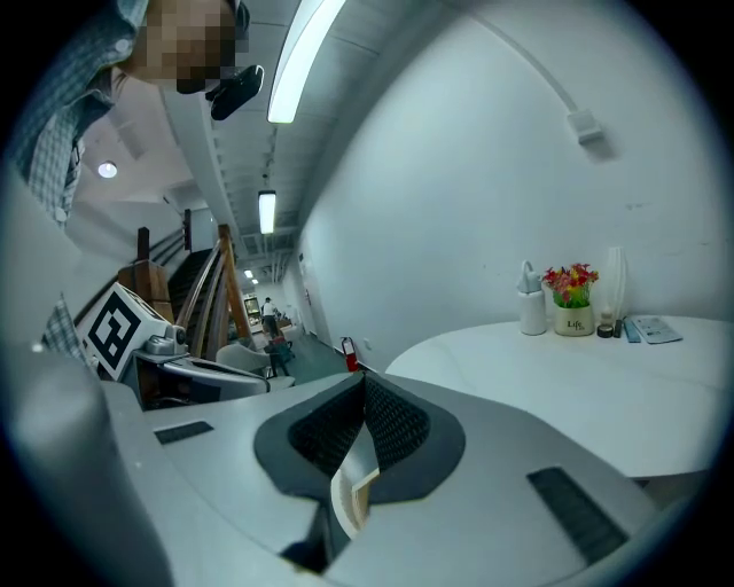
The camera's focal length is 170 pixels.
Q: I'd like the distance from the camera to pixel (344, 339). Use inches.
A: 73.4 in
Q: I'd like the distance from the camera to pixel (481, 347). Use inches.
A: 17.6 in
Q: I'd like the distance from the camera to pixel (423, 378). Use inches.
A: 15.5 in
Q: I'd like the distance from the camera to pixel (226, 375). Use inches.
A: 5.0 in
